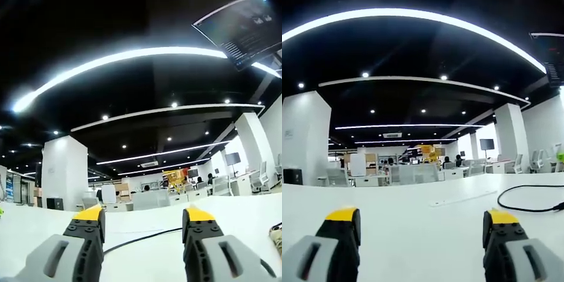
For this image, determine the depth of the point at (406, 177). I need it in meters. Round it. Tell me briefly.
Close to 1.5 m.

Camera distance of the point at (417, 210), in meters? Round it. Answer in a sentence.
I'd say 0.4 m.

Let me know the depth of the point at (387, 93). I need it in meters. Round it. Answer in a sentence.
It's roughly 3.6 m from the lens.

